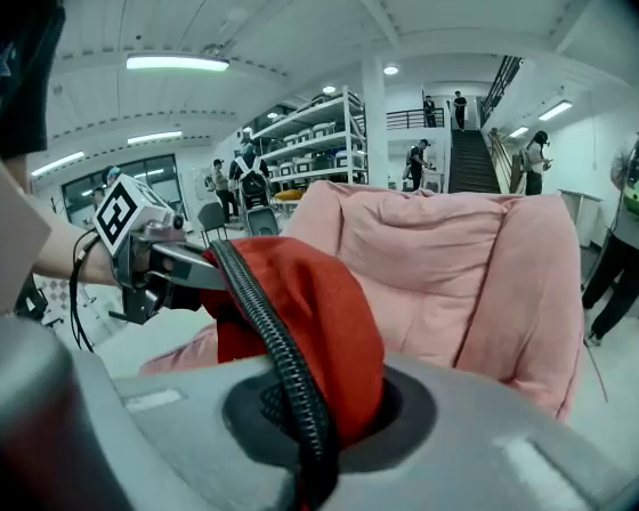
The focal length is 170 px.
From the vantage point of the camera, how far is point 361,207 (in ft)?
1.351

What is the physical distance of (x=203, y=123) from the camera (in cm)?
332.0

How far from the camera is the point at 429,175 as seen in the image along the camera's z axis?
135.30 inches

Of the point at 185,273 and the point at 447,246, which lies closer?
the point at 185,273

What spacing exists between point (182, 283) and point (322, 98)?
2.761 metres

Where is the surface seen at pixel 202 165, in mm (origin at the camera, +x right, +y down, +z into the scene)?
(-3591, -2738, 4435)

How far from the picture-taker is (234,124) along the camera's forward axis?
3.752 m

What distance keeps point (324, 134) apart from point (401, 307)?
2.484 metres

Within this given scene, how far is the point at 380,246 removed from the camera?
0.371 metres

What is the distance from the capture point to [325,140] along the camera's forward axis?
205.2 centimetres

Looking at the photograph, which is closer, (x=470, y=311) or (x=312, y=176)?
(x=470, y=311)

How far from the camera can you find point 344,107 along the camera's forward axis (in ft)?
5.640

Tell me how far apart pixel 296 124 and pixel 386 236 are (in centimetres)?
286.0

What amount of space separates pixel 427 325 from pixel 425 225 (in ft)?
0.670

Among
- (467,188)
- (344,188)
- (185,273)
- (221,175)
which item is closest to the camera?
(185,273)

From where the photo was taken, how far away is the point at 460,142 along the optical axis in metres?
3.331

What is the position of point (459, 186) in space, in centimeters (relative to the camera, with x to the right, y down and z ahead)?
(333.7, -169.3, 328.2)

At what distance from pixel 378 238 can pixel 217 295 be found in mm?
326

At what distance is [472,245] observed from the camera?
0.258m

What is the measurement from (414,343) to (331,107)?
2550mm

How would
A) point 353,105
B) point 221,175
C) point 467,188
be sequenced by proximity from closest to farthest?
point 353,105, point 467,188, point 221,175

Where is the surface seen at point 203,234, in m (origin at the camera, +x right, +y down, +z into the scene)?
(-2.219, -0.410, 2.985)

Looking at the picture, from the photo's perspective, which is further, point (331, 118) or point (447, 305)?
point (331, 118)
